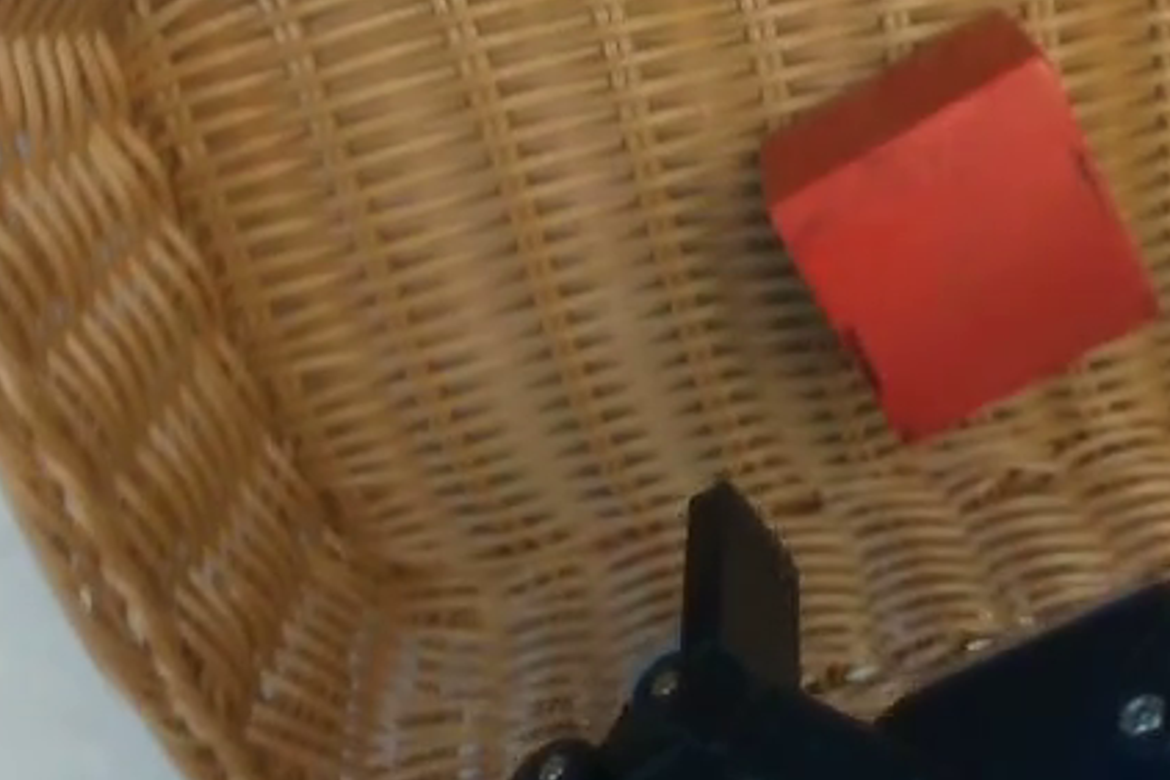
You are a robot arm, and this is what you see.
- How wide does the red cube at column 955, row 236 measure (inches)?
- Probably around 1.9 in.
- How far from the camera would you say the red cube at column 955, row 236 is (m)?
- The depth is 0.280 m.
